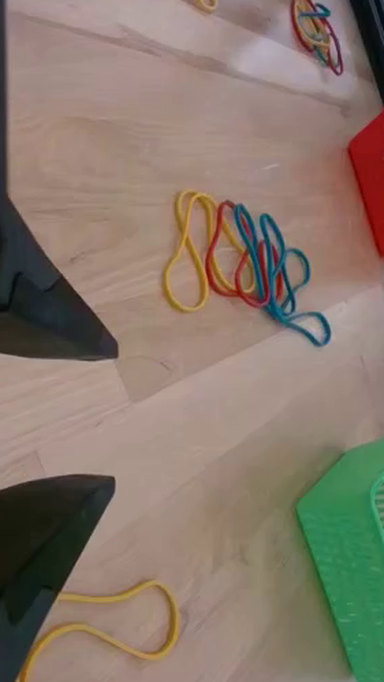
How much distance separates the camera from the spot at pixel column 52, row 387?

177 mm

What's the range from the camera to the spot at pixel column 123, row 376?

203 mm

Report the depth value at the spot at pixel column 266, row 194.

336 mm

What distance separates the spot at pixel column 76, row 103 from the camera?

226 mm

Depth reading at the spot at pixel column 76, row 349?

82 mm

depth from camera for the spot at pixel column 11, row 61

205 mm

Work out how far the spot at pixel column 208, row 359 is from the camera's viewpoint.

246 mm

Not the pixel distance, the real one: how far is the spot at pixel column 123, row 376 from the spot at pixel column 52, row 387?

36 mm

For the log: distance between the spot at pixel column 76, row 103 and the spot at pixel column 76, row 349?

190 mm

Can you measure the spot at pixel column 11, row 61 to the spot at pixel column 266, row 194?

189 mm

